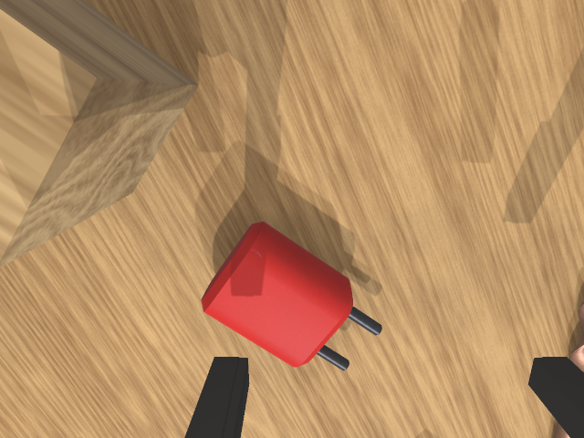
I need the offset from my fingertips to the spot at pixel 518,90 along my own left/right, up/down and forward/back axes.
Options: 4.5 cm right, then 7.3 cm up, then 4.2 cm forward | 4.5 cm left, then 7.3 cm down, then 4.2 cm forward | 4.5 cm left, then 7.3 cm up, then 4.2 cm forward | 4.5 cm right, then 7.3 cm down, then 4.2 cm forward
4.5 cm right, then 7.3 cm up, then 4.2 cm forward
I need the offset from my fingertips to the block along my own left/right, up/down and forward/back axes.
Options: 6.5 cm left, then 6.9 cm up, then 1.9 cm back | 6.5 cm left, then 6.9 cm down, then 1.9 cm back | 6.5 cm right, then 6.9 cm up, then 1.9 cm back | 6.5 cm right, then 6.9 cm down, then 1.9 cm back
6.5 cm left, then 6.9 cm up, then 1.9 cm back
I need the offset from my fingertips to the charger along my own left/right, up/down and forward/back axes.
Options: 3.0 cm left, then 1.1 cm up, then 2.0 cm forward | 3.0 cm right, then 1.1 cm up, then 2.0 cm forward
3.0 cm left, then 1.1 cm up, then 2.0 cm forward
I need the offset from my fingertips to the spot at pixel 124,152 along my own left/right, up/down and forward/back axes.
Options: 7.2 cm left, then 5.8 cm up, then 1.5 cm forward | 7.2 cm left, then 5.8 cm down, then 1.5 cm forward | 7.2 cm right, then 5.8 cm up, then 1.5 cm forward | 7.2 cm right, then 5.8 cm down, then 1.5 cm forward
7.2 cm left, then 5.8 cm up, then 1.5 cm forward
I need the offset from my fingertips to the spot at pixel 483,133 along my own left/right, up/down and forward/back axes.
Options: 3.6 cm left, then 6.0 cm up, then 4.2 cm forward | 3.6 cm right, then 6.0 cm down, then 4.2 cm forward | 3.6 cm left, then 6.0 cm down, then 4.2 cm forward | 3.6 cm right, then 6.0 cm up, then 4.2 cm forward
3.6 cm right, then 6.0 cm up, then 4.2 cm forward
